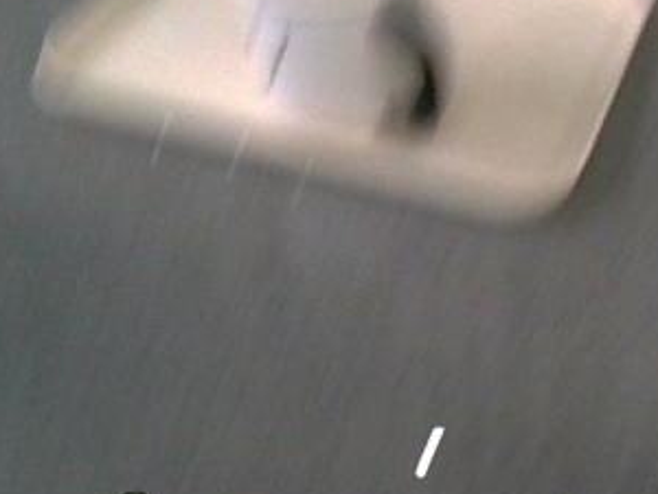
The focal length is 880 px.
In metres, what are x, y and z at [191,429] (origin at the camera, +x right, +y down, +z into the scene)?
(-0.053, 0.072, 0.346)

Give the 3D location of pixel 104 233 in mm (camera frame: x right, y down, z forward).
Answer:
(-105, -5, 434)

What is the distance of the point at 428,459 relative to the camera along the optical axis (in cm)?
32.4

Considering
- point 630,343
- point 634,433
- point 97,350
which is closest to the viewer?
point 634,433

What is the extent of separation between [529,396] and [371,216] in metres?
0.127

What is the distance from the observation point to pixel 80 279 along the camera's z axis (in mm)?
413

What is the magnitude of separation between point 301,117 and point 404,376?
0.146 metres

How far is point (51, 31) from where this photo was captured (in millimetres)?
572

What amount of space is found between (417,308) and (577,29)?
0.804 ft

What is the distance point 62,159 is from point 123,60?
9.1cm

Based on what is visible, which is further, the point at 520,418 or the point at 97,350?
the point at 97,350

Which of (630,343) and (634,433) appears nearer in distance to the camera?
(634,433)

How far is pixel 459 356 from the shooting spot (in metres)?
0.359

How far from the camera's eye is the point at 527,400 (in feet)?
1.111

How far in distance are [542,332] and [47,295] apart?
22.0 cm

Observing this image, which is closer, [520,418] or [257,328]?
[520,418]

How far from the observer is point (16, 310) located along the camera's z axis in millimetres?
403

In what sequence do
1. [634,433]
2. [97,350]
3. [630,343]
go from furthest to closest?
[97,350]
[630,343]
[634,433]

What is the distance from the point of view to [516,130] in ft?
1.517

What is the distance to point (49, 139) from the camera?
1.616 feet

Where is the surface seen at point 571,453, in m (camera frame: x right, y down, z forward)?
(0.092, 0.079, 0.320)

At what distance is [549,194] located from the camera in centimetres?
42.4

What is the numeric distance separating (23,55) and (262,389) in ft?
0.987
